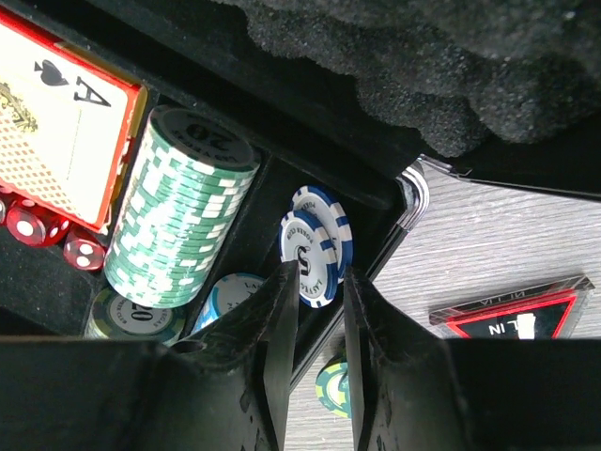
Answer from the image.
Q: Distance of the point at (261, 390) from the lens?
A. 7.6 cm
B. 4.9 cm
A: A.
Q: How much distance lies between the point at (490, 150) and the point at (355, 184), point to point?
A. 7.5 cm
B. 4.6 cm
C. 2.8 cm
A: B.
Q: Distance from the point at (396, 180) to the point at (147, 297)?
A. 10.1 cm
B. 17.8 cm
C. 3.3 cm
D. 5.8 cm
A: A.
Q: Estimate the camera's range to the point at (338, 225).
A. 8.9 cm
B. 13.4 cm
C. 20.1 cm
D. 6.0 cm
A: B.
